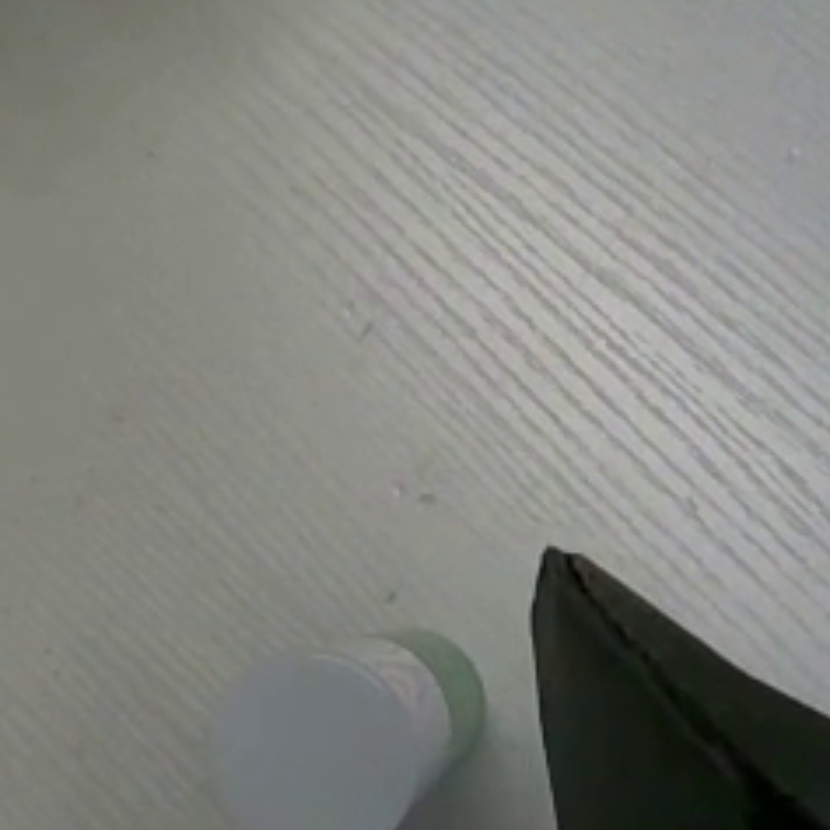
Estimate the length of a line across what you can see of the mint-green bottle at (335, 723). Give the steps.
Actual span ≈ 2.8 cm
Endpoints: (270, 658), (416, 804)
Apparent span = √((416 - 270)² + (804 - 658)²) = 206 px
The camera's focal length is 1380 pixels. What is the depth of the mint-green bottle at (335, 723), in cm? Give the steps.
Depth = focal length · actual span / apparent span = 1380 · 2.8 / 206 = 18.8 cm
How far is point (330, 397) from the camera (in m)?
0.315
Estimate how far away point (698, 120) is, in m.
0.306
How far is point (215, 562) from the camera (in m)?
0.316
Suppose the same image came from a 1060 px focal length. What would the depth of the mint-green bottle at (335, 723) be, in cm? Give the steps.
Depth = focal length · actual span / apparent span = 1060 · 2.8 / 206 = 14.4 cm
